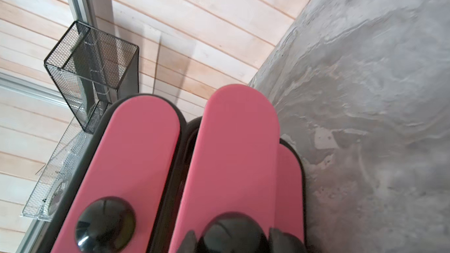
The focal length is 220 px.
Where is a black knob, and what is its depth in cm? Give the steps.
Location: (106, 224)
Endpoints: (84, 210), (125, 245)
Size in pixels = √((125 − 84)² + (245 − 210)²) = 54 px
Real size ≈ 2.9 cm
Distance from the camera = focal length × real size / size in pixels = 220 × 2.9 / 54 = 11.8 cm
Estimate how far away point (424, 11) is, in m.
0.14
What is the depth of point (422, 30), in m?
0.14
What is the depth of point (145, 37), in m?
0.53
